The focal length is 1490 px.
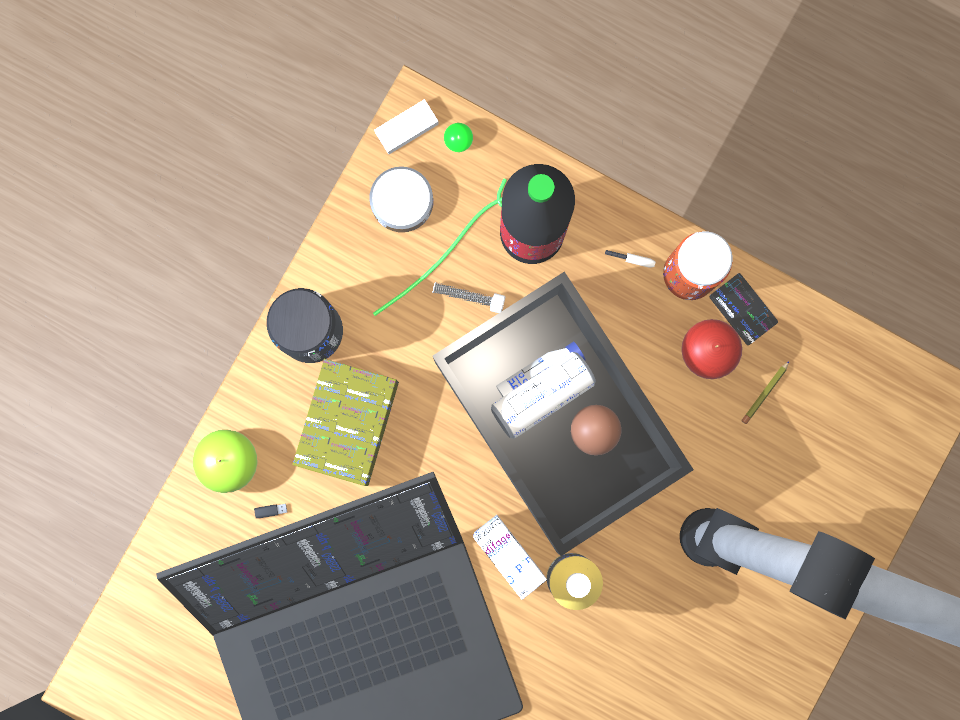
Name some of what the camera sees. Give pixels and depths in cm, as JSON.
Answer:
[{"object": "jar", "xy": [304, 325], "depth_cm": 187.9}, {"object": "ball", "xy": [458, 137], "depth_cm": 199.1}]

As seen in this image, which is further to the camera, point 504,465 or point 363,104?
point 363,104

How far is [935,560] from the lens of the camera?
2.76m

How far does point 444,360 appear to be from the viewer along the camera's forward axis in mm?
1886

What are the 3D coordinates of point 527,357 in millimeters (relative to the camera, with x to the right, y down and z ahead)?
(64, -3, 2003)

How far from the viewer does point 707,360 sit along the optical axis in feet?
6.35

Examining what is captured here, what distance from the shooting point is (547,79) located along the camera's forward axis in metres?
2.83

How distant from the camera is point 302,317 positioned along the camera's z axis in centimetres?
187.9

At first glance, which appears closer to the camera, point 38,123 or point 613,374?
point 613,374

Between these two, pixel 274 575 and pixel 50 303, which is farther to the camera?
pixel 50 303

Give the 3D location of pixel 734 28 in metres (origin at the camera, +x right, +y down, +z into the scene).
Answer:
(0.486, -0.633, 2.838)

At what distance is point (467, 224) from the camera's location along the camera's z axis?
2.02 meters

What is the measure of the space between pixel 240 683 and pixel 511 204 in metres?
0.73

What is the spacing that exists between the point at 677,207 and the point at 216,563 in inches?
52.81

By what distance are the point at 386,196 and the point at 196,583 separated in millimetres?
566

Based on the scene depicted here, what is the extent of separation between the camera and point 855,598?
1.38 meters

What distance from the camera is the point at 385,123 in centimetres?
201.4

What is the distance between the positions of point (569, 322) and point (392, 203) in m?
0.29
